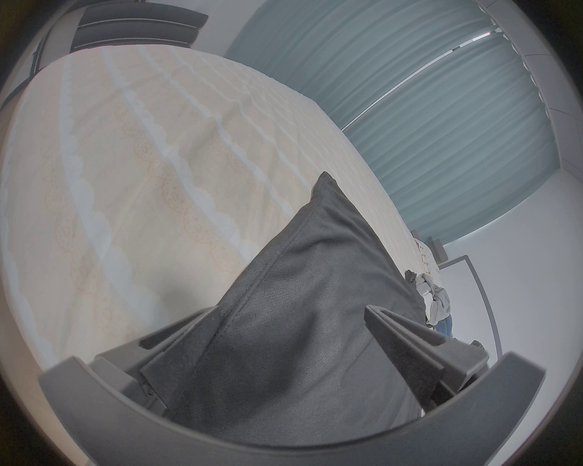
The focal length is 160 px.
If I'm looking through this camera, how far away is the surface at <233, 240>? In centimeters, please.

11.8 cm

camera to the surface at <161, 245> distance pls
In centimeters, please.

8.1 cm

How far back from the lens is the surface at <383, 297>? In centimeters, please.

24.5 cm

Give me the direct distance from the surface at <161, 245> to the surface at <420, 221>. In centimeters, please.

202.8 cm

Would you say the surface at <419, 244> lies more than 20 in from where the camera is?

yes

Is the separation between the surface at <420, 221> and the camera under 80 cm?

no

